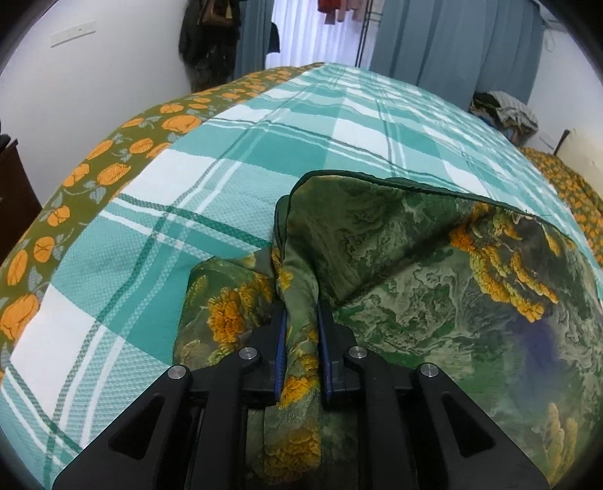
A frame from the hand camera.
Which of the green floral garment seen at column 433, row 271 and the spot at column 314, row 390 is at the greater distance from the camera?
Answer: The green floral garment seen at column 433, row 271.
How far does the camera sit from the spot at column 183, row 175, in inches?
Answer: It's roughly 6.8 inches from the lens.
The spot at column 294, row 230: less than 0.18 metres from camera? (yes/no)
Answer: Yes
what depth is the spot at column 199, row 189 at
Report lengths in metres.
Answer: Roughly 0.162 metres.
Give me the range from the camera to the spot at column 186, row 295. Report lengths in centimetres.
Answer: The camera is 10.4 centimetres from the spot at column 186, row 295.
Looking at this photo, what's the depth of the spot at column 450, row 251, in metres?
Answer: The camera is 0.119 metres from the spot at column 450, row 251.
